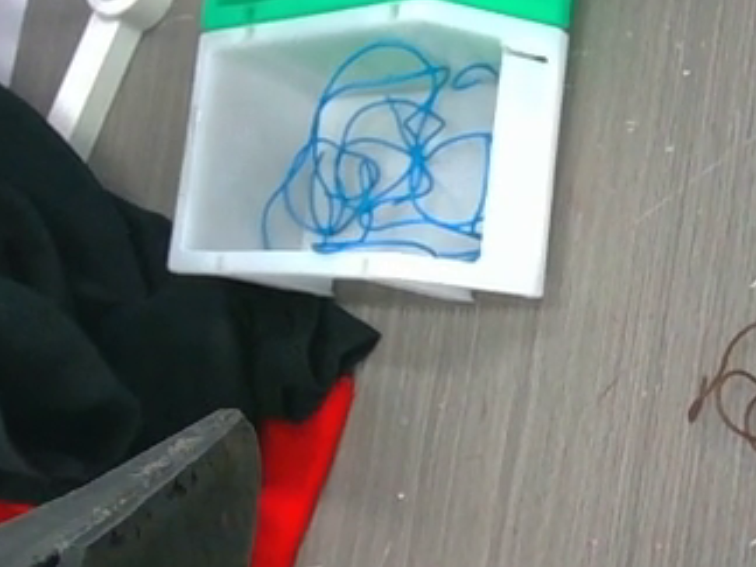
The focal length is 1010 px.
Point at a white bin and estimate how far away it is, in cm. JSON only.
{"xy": [267, 64], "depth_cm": 49.7}
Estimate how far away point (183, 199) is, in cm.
48.5
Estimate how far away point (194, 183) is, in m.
0.486
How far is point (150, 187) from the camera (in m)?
0.621
